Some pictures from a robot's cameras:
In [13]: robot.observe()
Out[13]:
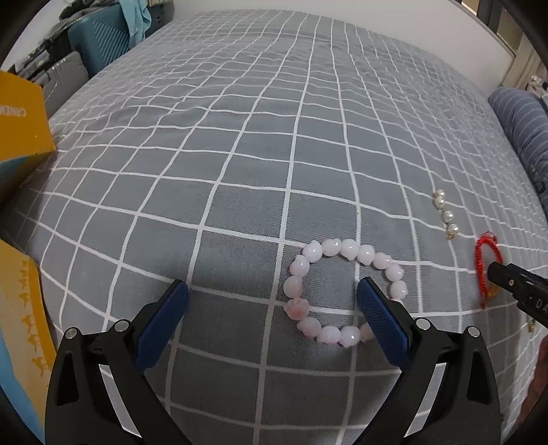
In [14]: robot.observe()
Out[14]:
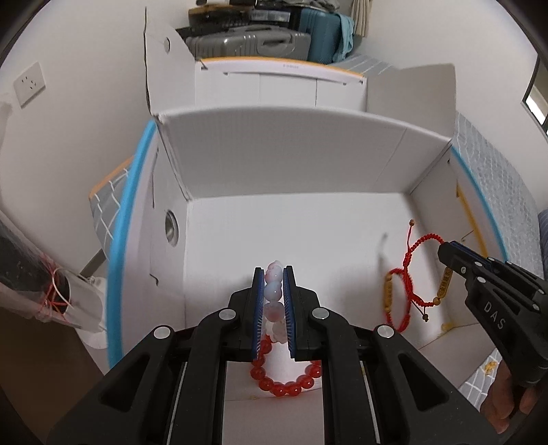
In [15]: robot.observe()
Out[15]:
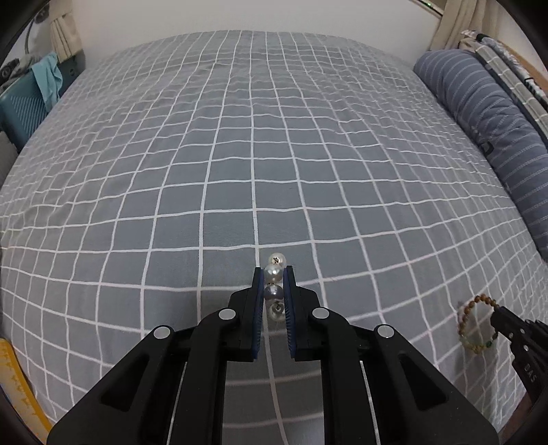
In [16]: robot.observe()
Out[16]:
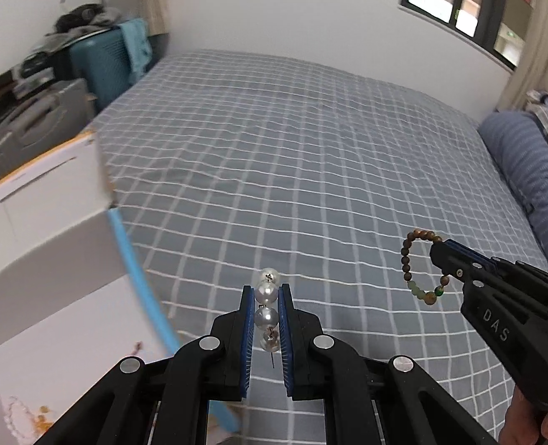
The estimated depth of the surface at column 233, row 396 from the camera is 5.9 cm.
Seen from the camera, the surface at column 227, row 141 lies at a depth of 56.1 cm.
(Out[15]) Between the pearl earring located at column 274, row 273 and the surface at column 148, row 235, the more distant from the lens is the surface at column 148, row 235.
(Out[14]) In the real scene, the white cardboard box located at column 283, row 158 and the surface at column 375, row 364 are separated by 18.6 cm, point to point.
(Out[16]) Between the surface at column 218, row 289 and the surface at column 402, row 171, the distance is 53.1 cm.
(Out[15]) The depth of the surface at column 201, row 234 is 17.9 cm.
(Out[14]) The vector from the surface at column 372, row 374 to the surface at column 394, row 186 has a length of 27.6 cm.
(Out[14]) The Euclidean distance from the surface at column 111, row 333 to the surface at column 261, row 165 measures 18.8 cm.
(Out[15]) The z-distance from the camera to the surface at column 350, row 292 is 16.1 cm.
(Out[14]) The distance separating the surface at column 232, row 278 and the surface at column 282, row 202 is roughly 10.6 cm.
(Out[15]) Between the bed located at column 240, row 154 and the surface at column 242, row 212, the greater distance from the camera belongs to the bed located at column 240, row 154.
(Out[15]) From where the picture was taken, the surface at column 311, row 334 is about 6.7 cm away.
